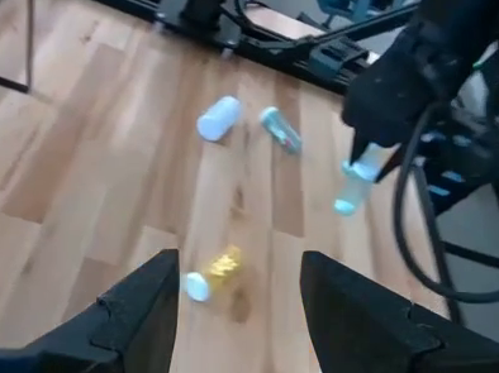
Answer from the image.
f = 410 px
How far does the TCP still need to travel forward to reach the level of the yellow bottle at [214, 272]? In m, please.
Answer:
Roughly 0.246 meters.
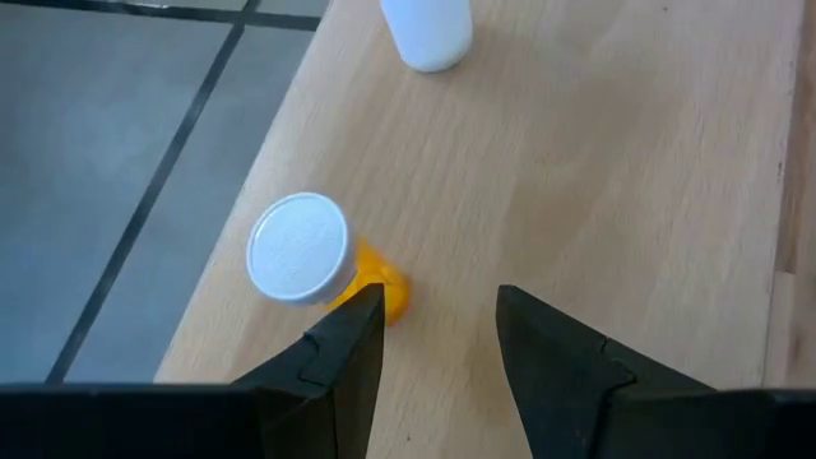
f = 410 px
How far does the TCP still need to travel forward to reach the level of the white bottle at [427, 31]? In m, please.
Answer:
Roughly 0.077 meters.
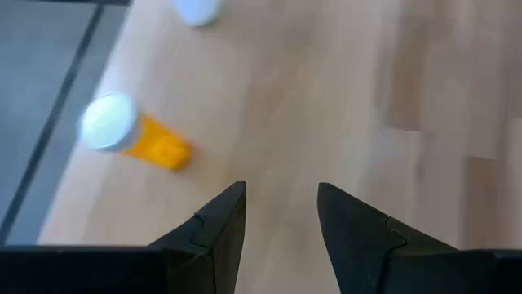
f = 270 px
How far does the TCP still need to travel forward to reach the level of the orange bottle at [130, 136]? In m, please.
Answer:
Roughly 0.010 meters.
